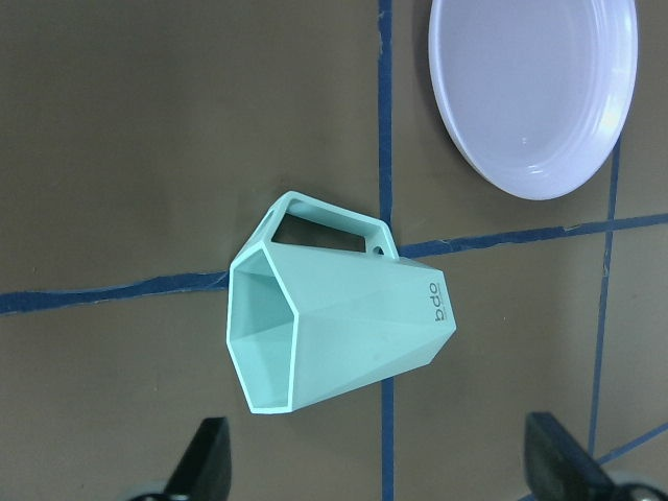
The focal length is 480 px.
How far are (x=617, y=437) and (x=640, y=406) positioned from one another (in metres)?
0.044

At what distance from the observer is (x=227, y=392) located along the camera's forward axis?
0.274 m

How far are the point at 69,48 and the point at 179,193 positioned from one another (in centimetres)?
7.8

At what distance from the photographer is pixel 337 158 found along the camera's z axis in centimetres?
28.7

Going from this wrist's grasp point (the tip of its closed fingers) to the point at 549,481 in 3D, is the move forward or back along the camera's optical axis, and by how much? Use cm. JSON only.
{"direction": "back", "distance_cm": 3.2}

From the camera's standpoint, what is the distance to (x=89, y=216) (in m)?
0.227

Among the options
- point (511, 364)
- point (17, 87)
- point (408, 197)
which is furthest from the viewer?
point (511, 364)

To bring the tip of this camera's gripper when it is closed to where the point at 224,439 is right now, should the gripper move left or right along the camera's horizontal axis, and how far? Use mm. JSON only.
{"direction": "left", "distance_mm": 45}

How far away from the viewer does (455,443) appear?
37.5cm

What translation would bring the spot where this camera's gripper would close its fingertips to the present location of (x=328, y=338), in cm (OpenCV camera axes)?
(-1.6, -1.9, 5.4)

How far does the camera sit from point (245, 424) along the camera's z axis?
28.3 centimetres

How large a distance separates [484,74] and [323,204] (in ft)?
0.504

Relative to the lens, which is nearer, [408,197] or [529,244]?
[408,197]

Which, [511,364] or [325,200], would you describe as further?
[511,364]

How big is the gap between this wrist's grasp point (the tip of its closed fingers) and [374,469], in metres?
0.201

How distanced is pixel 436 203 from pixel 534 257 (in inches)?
4.50

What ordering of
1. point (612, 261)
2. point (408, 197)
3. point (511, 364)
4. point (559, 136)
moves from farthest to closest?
point (612, 261) → point (511, 364) → point (559, 136) → point (408, 197)

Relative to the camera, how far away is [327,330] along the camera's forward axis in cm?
21.4

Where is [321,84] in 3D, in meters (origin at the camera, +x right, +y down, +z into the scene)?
(-0.008, -0.096, 0.275)

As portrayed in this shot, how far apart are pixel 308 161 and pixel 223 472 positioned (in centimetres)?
18.1

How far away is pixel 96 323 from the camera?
0.235 meters

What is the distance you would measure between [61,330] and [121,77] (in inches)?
4.80

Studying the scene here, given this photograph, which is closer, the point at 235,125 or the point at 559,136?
the point at 235,125

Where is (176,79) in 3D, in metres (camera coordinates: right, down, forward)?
(-0.078, -0.085, 0.237)

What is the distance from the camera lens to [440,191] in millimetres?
329

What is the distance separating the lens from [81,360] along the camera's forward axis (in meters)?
0.234

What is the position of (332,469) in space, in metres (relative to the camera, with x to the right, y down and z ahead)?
(-0.003, 0.143, 0.320)
